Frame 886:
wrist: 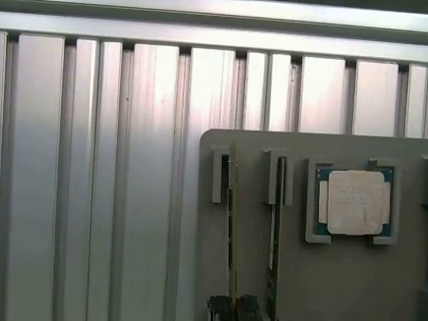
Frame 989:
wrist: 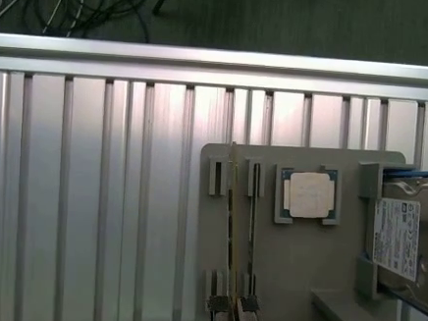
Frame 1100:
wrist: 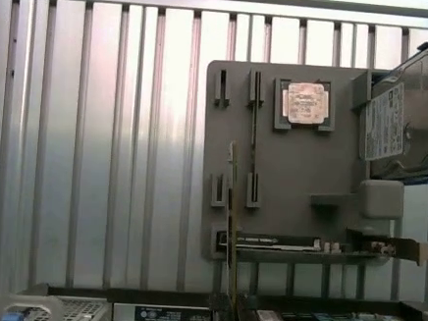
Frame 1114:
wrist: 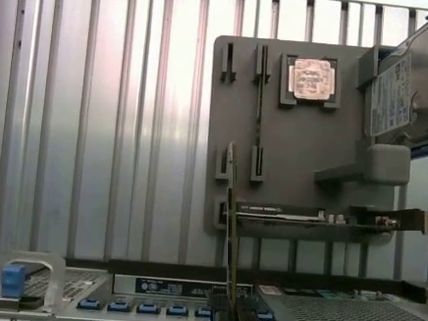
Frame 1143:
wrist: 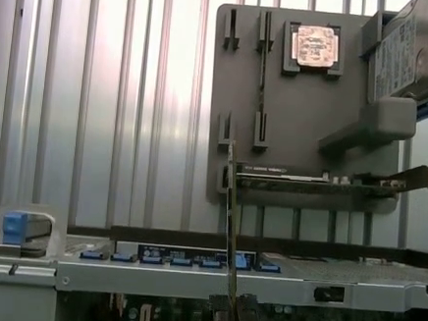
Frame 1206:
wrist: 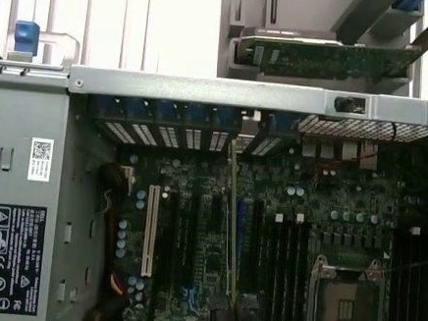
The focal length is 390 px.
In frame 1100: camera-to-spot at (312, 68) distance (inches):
17
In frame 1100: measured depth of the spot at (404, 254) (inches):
13
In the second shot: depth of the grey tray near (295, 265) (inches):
15
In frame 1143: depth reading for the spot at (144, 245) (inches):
15
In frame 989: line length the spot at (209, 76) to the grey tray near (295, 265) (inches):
8
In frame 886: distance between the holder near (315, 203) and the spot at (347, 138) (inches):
2
